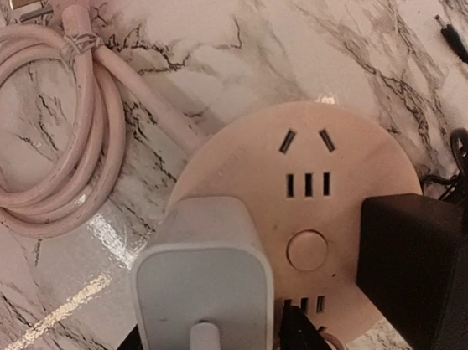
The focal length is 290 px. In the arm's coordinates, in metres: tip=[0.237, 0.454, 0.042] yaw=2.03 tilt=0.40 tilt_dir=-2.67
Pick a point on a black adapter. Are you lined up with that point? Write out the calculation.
Black adapter: at (424, 261)
Spot straight below the gripper: (216, 290)
Error right in the image ≈ 0.052 m
Error up in the image ≈ 0.033 m
Image right, in the arm's axes = (cos(yaw), sin(yaw)) = (cos(2.03), sin(2.03)) = (-0.443, 0.896)
Image up, in the arm's axes = (-sin(yaw), cos(yaw)) = (-0.896, -0.443)
Move = error right · image right + error up · image up = 0.052 · (-0.443, 0.896) + 0.033 · (-0.896, -0.443) = (-0.053, 0.032) m
Target = tip + move = (0.237, 0.454) + (-0.053, 0.032) = (0.184, 0.486) m
Distance to move = √((-0.053)² + 0.032²) = 0.062 m
Lined up (within 0.02 m)? 0.062 ≥ 0.02, so no
